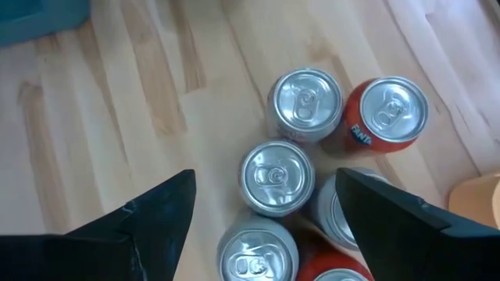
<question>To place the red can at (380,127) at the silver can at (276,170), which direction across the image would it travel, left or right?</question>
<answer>left</answer>
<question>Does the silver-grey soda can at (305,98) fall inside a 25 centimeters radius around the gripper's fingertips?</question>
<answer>yes</answer>
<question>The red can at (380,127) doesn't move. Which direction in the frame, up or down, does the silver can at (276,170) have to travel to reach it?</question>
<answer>up</answer>
